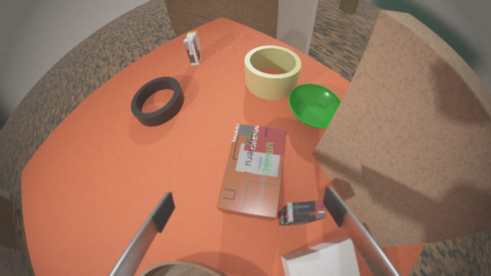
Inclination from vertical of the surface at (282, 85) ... 0°
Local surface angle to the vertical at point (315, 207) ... 90°
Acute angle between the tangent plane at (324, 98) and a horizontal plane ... 44°
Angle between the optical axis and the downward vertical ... 30°
